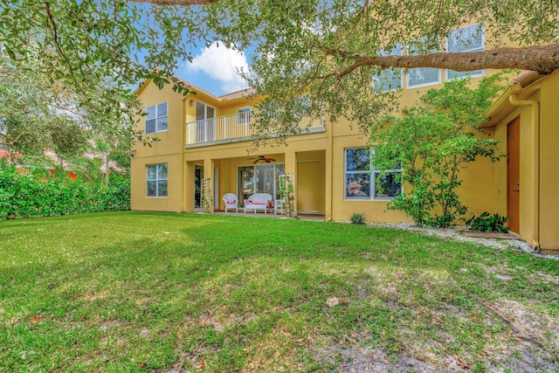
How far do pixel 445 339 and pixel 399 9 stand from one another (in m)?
6.22

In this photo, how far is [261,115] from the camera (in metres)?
7.07

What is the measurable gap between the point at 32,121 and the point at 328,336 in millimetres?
12983

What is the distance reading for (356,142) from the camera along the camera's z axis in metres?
8.99

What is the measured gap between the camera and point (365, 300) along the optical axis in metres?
2.95

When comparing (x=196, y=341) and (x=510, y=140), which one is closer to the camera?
(x=196, y=341)

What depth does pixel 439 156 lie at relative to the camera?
6.77m

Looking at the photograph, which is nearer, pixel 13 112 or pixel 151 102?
pixel 13 112

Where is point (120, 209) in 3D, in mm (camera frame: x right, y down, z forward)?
(-10050, 1432, 16094)

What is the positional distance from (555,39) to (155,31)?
825 cm

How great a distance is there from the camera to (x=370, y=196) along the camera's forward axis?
8.92 meters

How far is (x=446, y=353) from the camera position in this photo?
2080mm

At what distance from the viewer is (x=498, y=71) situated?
7402 mm

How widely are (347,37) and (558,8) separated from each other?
3.91 meters

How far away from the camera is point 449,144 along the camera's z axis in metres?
6.04

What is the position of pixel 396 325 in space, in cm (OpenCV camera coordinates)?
(113, 134, 246)

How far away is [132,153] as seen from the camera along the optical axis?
1509 centimetres

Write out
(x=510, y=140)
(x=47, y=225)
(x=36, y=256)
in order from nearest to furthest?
1. (x=36, y=256)
2. (x=510, y=140)
3. (x=47, y=225)

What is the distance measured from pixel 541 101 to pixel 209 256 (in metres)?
6.76

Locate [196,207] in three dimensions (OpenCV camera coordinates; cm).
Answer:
(-492, 125, 1523)

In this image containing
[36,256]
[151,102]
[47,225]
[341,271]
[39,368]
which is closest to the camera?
[39,368]

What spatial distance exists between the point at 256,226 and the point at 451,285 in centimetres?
548

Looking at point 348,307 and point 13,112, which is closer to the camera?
point 348,307
